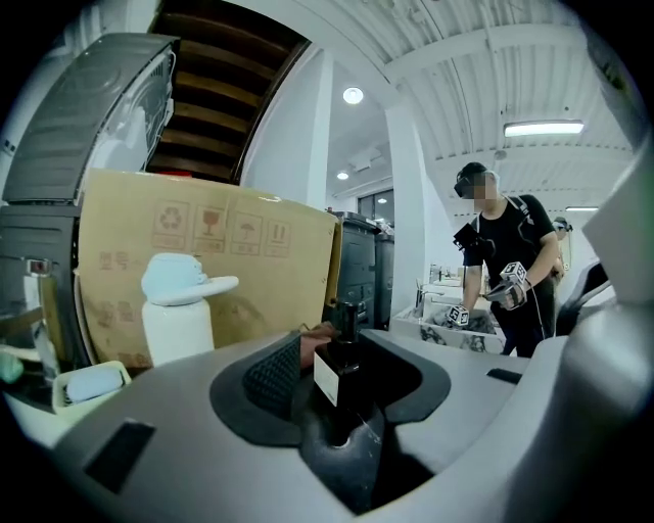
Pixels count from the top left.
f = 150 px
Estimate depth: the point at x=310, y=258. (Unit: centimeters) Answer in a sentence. The camera sees the point at x=310, y=258 at a depth of 35.5 centimeters.
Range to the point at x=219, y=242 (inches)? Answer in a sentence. The depth of the point at x=219, y=242 is 8.5 inches.
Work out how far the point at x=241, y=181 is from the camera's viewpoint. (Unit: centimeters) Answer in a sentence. Along the camera's viewing axis, the point at x=241, y=181 is 181.8 centimeters out.
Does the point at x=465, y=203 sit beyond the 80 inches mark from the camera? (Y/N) Y.
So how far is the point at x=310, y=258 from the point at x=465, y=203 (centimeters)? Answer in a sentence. From the point at x=310, y=258 to the point at x=465, y=203 it is 539.8 centimeters.
